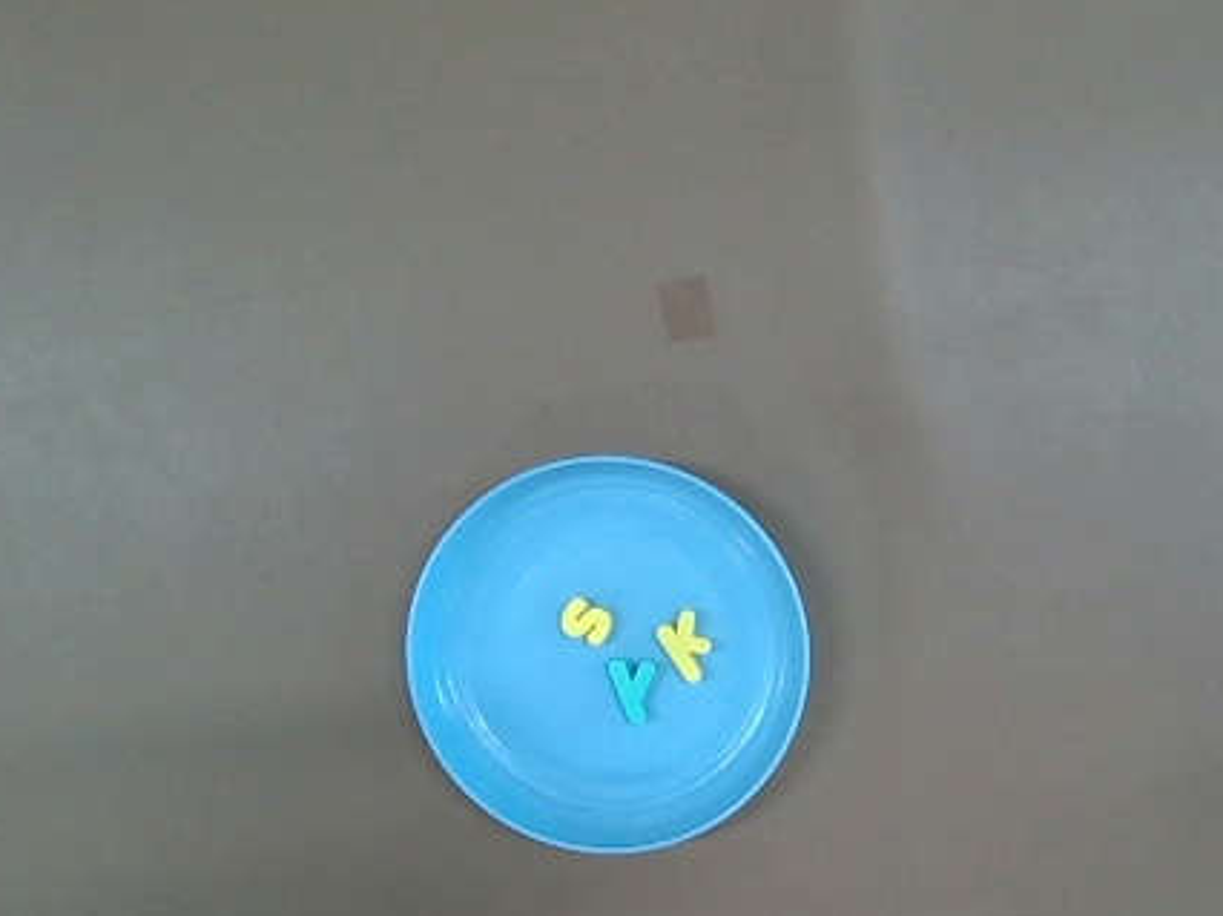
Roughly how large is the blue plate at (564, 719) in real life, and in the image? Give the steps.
Actual size: about 19.8 cm
Edges: (466, 512), (750, 796)
Size in pixels = sqrt((750 - 466)^2 + (796 - 512)^2) = 402 px
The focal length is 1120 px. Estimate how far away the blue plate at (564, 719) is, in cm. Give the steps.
Distance from the camera = focal length * actual size / size in pixels = 1120 * 19.8 / 402 = 55.2 cm
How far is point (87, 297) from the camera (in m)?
0.54
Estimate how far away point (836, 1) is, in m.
0.53
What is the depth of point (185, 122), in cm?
53.4
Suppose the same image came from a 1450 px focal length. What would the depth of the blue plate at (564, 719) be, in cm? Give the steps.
Distance from the camera = focal length * actual size / size in pixels = 1450 * 19.8 / 402 = 71.4 cm
